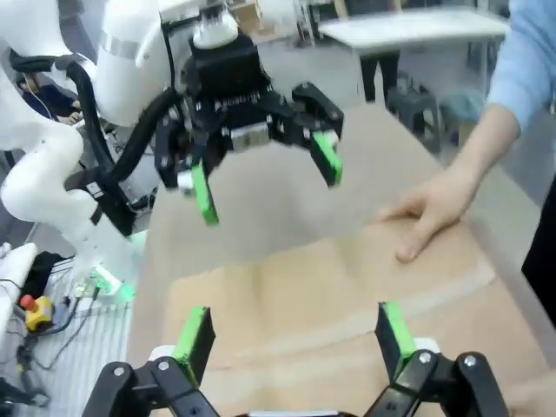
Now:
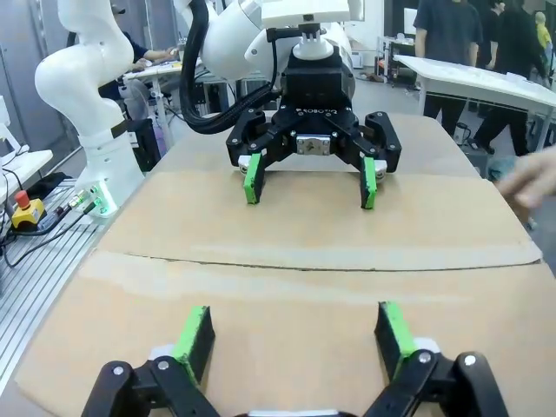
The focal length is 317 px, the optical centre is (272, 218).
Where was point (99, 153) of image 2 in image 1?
[87, 243]
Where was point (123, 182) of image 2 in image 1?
[117, 258]
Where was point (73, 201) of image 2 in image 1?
[78, 292]
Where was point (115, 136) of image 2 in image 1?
[95, 223]
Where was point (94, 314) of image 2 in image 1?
out of view
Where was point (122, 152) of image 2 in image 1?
[106, 231]
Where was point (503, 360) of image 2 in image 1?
hidden
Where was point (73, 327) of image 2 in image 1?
out of view
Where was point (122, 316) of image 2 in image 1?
out of view
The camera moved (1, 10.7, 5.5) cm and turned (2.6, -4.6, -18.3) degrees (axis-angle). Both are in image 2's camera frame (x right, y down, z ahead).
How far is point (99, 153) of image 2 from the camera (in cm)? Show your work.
Match in image 1: (87, 243)
Lens distortion: too large to triangulate
Estimated depth ≈ 67.9 cm
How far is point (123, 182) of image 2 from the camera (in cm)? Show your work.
Match in image 1: (117, 258)
Lens distortion: too large to triangulate
Estimated depth ≈ 74.7 cm
